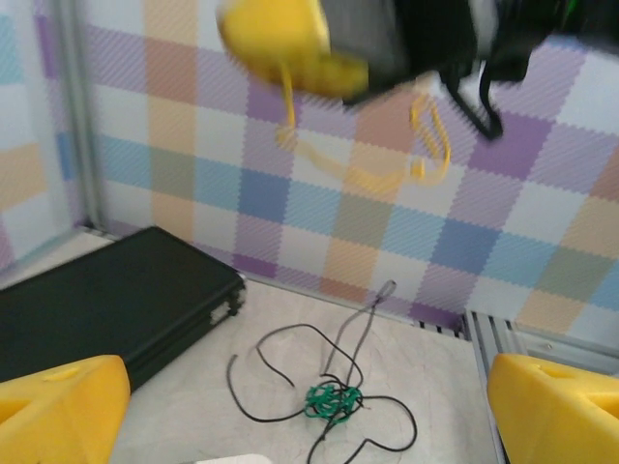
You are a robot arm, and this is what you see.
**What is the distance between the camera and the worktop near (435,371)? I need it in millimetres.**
It's about 545 millimetres away.

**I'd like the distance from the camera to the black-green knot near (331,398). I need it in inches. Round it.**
18 inches.

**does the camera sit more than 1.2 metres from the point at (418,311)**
No.

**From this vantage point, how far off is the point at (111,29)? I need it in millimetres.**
The point at (111,29) sits about 588 millimetres away.

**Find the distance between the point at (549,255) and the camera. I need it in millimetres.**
601 millimetres, roughly.

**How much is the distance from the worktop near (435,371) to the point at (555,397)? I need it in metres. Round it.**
I get 0.52 metres.

